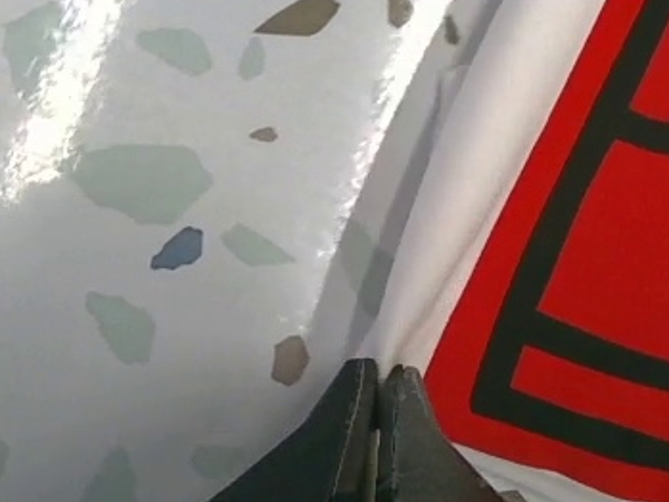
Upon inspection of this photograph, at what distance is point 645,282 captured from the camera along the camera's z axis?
0.160 meters

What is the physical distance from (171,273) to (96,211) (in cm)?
1.8

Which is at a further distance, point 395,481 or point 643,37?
point 643,37

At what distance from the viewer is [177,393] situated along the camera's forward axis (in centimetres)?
15.0

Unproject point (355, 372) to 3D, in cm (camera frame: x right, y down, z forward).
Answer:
(0.4, 2.2, 13.6)

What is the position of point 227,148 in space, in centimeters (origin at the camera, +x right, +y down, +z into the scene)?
(-2.1, -2.0, 15.2)

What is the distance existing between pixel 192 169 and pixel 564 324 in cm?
8.4

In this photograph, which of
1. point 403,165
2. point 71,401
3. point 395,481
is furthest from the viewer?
point 403,165

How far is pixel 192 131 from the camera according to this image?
5.90 inches

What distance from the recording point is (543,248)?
15.8 centimetres

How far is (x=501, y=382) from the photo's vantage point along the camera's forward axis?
15.4 cm

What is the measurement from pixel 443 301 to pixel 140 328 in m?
0.060

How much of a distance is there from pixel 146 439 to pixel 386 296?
0.054 m

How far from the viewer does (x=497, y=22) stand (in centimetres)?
16.1

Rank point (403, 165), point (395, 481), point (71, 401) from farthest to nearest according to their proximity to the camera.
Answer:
point (403, 165) > point (71, 401) > point (395, 481)

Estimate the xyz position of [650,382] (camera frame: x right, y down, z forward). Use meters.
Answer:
(0.070, 0.029, 0.159)

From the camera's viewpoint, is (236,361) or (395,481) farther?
(236,361)

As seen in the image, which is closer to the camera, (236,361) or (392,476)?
(392,476)

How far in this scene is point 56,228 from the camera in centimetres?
14.3

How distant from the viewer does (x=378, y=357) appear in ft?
0.492

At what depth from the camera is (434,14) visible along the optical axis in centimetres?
16.6

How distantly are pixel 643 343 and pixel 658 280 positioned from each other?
0.015 metres
